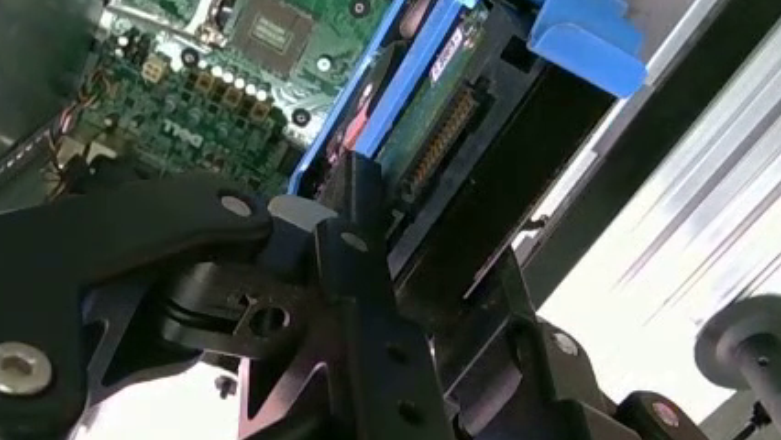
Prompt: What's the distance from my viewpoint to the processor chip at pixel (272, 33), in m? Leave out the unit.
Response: 0.419

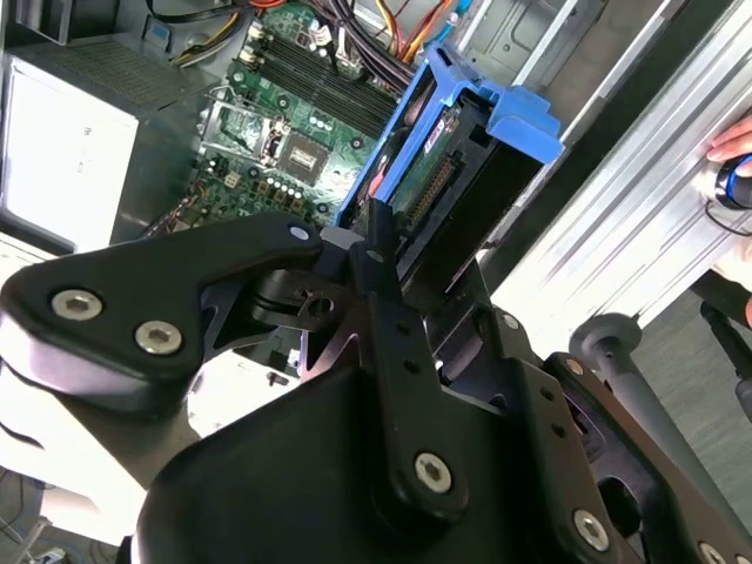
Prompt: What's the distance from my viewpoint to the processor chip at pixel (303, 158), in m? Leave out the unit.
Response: 0.438

